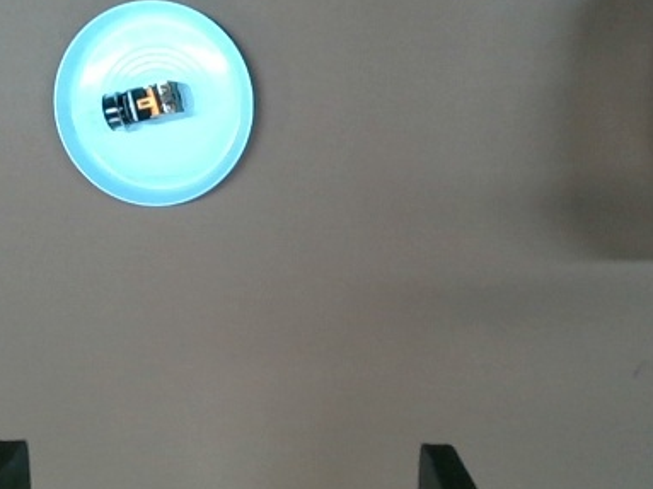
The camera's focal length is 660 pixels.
Less than 100 centimeters from the camera: is that where the plate @ (208, 145) is? Answer yes or no.
yes
distance from camera to the point at (11, 242)? Reply in plain English.
63.1 centimeters.
depth of the point at (229, 464)
Reply in plain English.
68.0 centimeters from the camera.
Give me the depth of the point at (167, 341). Reply in plain English.
Somewhere near 65.3 centimeters.
Could you tell me how far apart the point at (92, 118) and the plate @ (208, 145) really are? Reply in plain English.
I'd say 11.3 centimeters.
Tell me the distance from the viewpoint to the point at (273, 75). Reply in plain English.
Estimated at 60.3 centimeters.
Checking: how far is the point at (225, 488) from my camera right now? Reply in plain English.
Roughly 68.6 centimeters.
how far away is the point at (92, 118) from the camera in this shot
Reply in plain English.
60.4 centimeters from the camera.
